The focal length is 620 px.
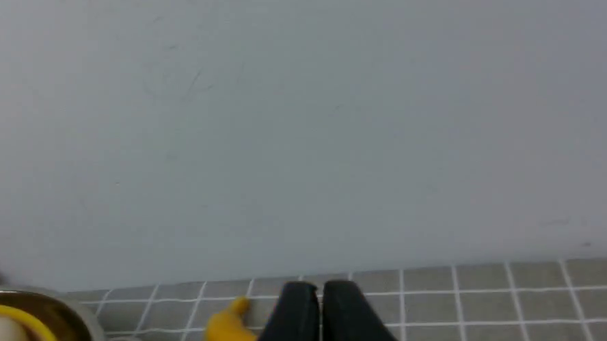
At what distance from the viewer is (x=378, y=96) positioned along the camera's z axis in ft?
1.430

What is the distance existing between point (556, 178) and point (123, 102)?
0.325m

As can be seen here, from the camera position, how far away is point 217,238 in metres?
0.534

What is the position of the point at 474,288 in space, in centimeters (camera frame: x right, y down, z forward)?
(13.2, 9.1, 48.6)

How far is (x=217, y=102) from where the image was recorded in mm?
452

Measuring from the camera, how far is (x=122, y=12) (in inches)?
16.44

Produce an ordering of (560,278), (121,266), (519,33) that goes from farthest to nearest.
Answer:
(121,266) → (560,278) → (519,33)

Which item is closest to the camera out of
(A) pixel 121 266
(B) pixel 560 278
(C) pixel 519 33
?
(C) pixel 519 33

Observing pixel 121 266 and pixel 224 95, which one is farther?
pixel 121 266

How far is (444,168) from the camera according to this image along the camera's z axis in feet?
1.528

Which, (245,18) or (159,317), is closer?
(245,18)

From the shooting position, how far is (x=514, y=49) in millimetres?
407

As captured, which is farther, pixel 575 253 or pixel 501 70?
pixel 575 253

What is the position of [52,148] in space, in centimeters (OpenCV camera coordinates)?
(-20.2, -1.8, 49.5)

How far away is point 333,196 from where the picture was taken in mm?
493

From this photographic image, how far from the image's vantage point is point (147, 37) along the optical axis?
0.427m

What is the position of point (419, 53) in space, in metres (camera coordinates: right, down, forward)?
(0.077, -0.078, 0.415)

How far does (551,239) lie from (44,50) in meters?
0.411

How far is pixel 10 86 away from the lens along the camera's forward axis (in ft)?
1.519

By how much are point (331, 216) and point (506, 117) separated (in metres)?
0.157

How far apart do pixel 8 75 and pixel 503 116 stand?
36.1 cm

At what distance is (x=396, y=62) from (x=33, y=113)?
0.279 meters

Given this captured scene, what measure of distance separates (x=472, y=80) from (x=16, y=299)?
35.0cm
